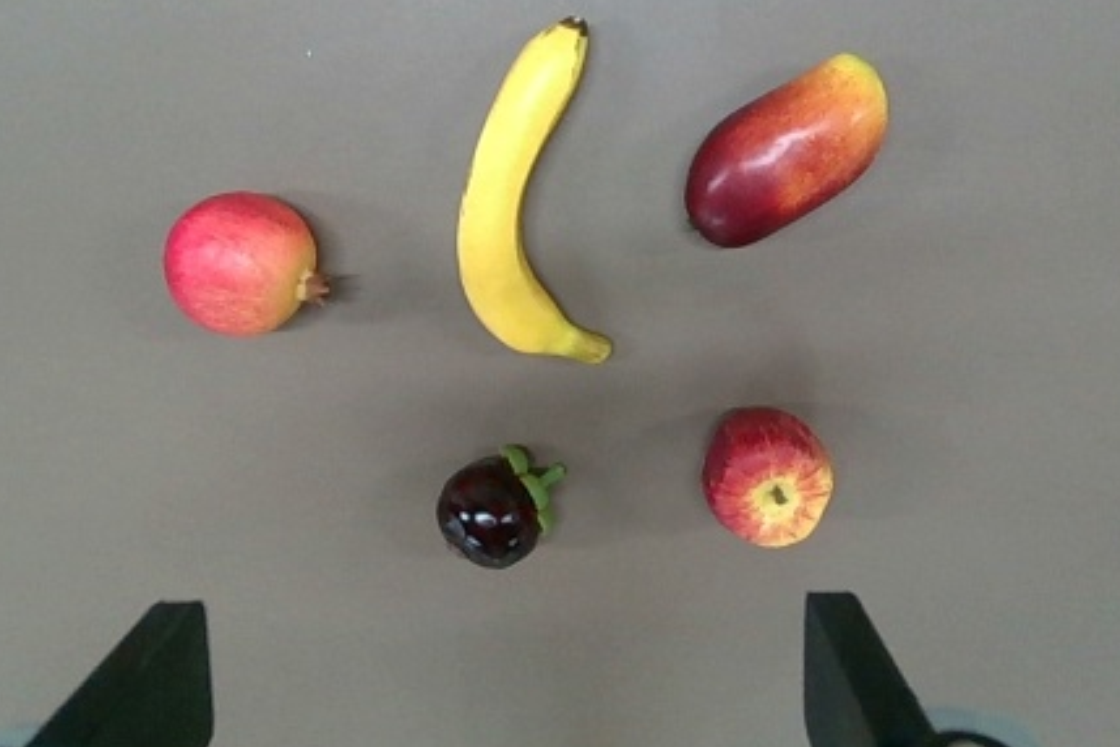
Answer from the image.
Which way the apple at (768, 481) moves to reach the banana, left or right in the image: left.
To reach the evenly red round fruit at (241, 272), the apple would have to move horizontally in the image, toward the left.
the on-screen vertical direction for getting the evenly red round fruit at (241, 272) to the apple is down
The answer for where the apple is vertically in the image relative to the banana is down.
